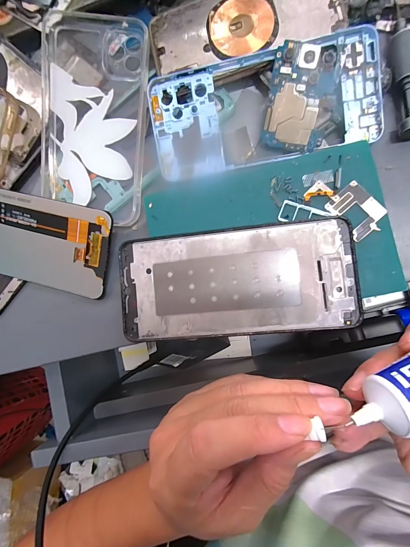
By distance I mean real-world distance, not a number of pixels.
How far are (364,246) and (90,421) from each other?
0.32 meters

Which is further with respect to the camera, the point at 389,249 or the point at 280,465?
the point at 389,249

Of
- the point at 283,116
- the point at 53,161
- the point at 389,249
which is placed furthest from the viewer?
the point at 53,161

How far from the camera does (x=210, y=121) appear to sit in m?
0.21

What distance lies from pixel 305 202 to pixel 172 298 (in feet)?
0.38

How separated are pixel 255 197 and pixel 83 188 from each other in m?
0.14

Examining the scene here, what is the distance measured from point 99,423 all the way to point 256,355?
0.673ft

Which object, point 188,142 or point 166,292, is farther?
point 188,142

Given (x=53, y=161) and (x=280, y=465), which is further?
(x=53, y=161)

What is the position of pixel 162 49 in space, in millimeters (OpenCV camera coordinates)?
(-33, -176, 216)

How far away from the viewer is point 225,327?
18.5 centimetres

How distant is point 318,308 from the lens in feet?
0.58

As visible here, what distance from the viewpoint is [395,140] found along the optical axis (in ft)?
0.66

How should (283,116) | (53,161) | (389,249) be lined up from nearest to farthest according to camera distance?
(389,249) → (283,116) → (53,161)

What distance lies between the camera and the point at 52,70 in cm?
21.9

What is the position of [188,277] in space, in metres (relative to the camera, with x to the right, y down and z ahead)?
(-0.012, 0.003, 0.192)

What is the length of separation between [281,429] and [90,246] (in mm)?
180

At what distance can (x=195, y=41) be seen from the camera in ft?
0.69

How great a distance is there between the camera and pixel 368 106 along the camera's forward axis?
193mm

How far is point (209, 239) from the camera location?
191 mm

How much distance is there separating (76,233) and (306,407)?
19.8cm

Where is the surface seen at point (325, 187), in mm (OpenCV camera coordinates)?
(84, -60, 187)

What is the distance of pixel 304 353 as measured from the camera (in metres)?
0.31
